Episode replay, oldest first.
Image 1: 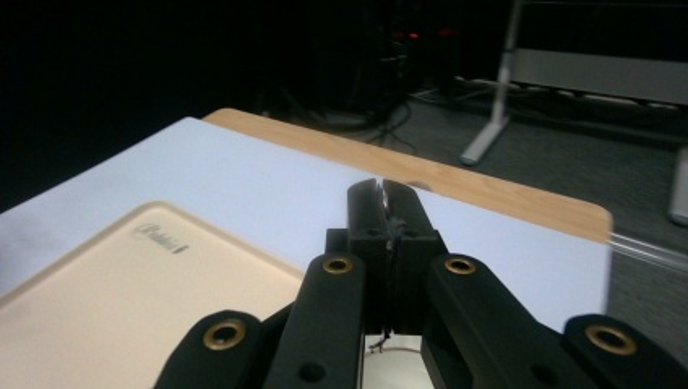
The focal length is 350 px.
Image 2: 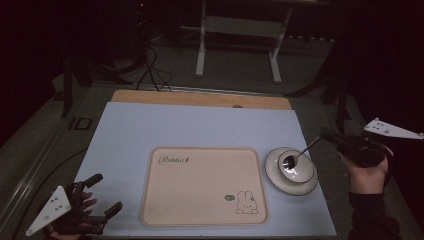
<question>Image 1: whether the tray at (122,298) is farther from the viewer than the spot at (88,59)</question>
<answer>no</answer>
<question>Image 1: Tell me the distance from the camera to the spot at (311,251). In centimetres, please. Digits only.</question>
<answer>44.2</answer>
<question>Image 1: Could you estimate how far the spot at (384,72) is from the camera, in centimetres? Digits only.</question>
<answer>186.7</answer>
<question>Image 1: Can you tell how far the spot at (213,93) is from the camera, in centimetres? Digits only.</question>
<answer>136.2</answer>
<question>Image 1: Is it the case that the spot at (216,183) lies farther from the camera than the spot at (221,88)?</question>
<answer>no</answer>
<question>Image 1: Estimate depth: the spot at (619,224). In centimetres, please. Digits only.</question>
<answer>122.6</answer>
